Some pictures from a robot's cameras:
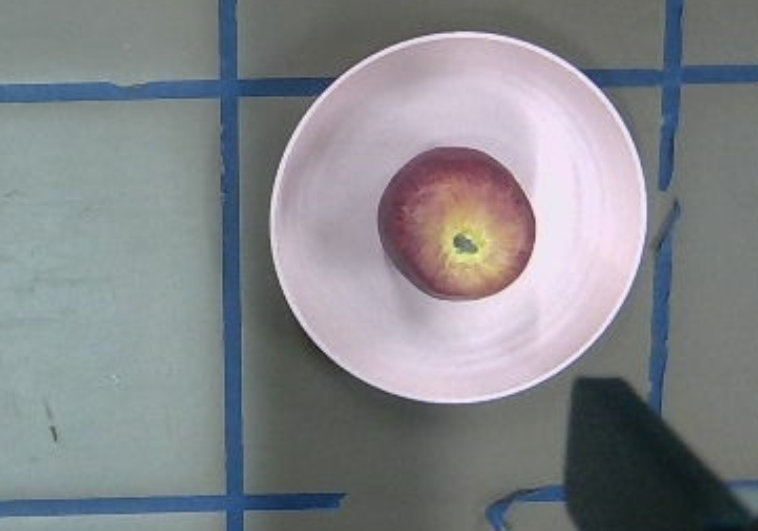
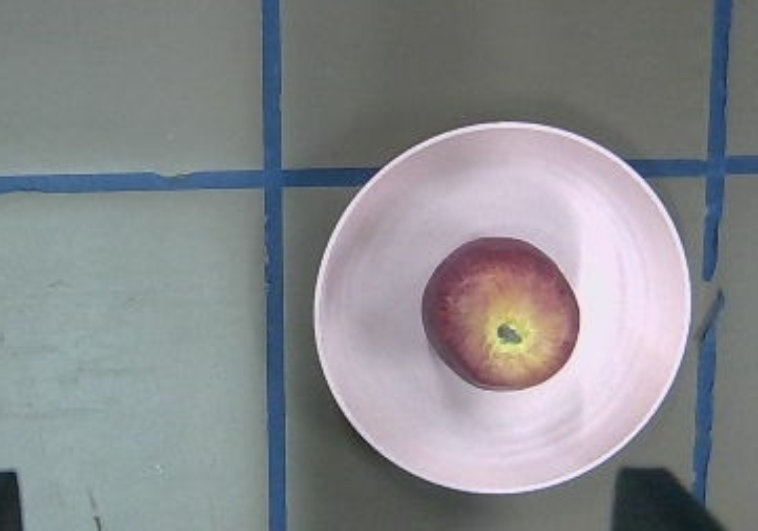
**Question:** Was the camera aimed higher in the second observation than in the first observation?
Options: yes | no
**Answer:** yes

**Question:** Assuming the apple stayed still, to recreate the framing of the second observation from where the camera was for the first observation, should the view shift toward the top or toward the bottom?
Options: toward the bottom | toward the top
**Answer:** toward the top

